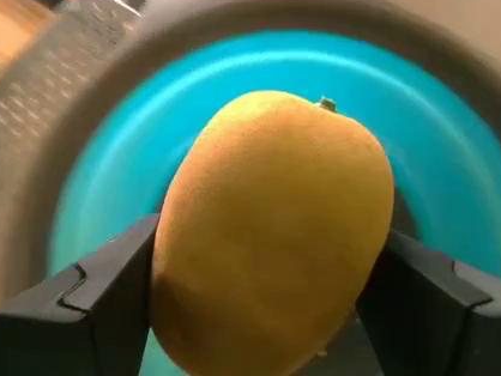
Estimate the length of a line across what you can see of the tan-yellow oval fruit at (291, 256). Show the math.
Actual span ≈ 4.3 cm
Opposite edges: (167, 196), (361, 290)
Span in the image = √((361 - 167)² + (290 - 196)²) = 216 px
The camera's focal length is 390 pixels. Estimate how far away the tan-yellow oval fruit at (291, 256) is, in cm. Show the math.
Depth = focal length × actual span / span in the image = 390 × 4.3 / 216 = 7.8 cm
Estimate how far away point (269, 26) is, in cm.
16.6
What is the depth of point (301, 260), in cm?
7.4
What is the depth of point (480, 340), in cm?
5.6
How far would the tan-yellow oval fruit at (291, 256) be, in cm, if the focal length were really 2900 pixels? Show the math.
Depth = focal length × actual span / span in the image = 2900 × 4.3 / 216 = 57.7 cm
